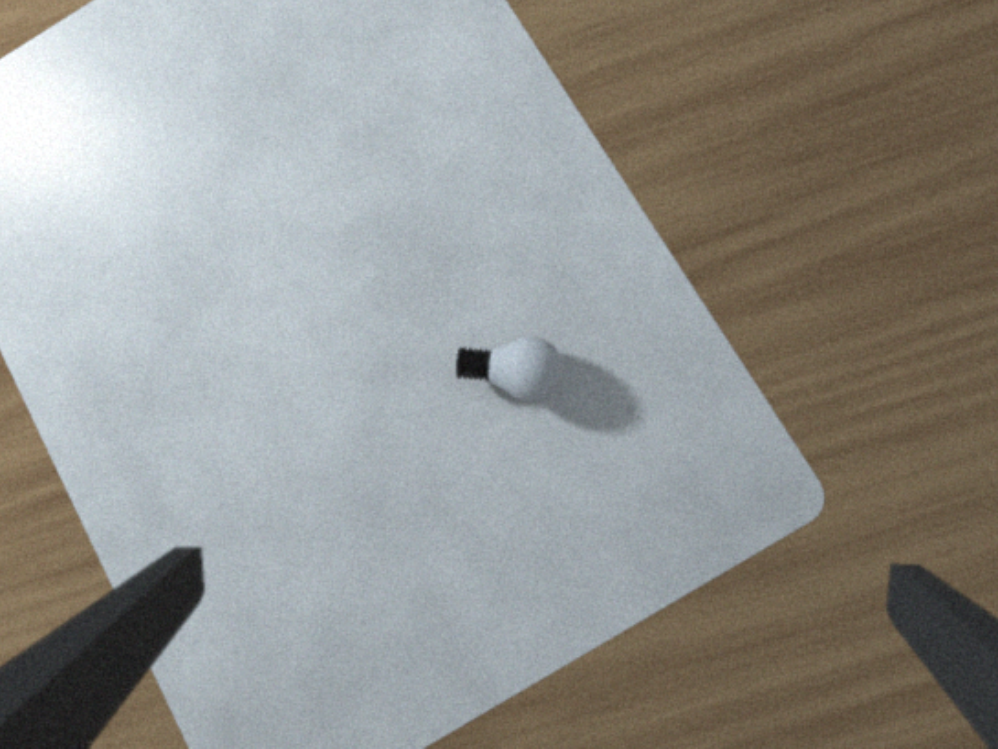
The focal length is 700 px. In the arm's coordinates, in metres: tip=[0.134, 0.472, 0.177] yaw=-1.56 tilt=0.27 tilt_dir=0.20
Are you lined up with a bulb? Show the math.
Bulb: pixel (515, 367)
Going straight down, the gripper lands at: (559, 451)
Gap right in the picture ≈ -0.018 m
Gap up in the picture ≈ 0.034 m
Picture right, in the arm's axes = (cos(yaw), sin(yaw)) = (cos(-1.56), sin(-1.56)) = (0.011, -1.000)
Picture up, in the arm's axes = (-sin(yaw), cos(yaw)) = (1.000, 0.011)
Move = gap right * picture right + gap up * picture up = -0.018 * (0.011, -1.000) + 0.034 * (1.000, 0.011) = (0.034, 0.018) m
Target = tip + move = (0.134, 0.472) + (0.034, 0.018) = (0.168, 0.490) m
Length of the move = sqrt(0.034^2 + 0.018^2) = 0.038 m
Lined up (within 0.02 m)? 0.038 >= 0.02, so no
